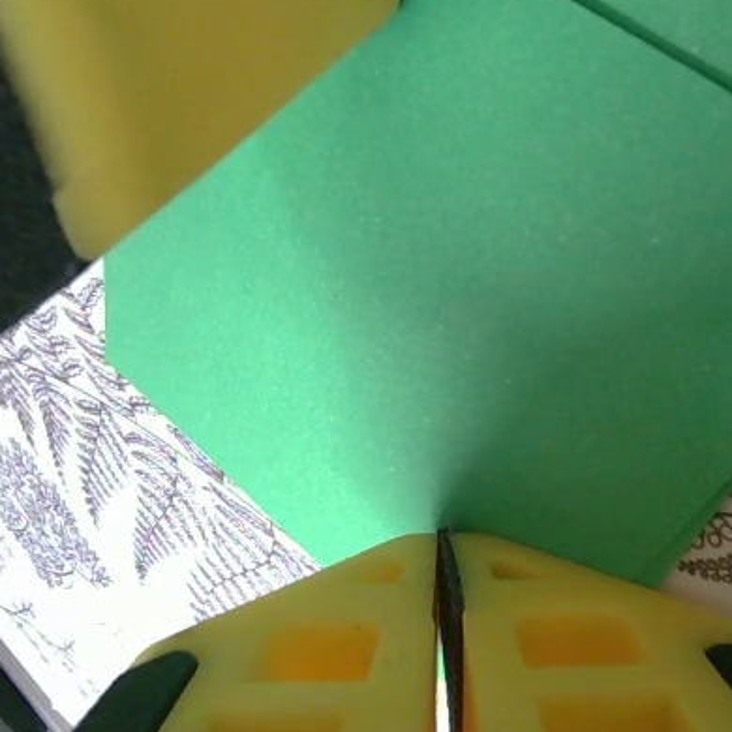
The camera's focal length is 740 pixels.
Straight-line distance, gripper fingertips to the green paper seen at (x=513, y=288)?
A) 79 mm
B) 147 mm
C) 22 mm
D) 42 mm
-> D
